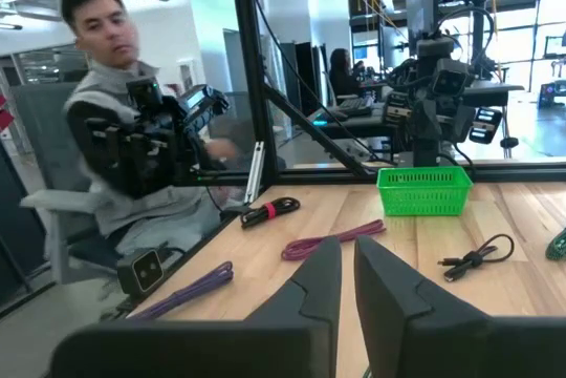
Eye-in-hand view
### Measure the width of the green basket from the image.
about 13.9 centimeters

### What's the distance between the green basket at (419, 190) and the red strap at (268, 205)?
about 26.8 centimeters

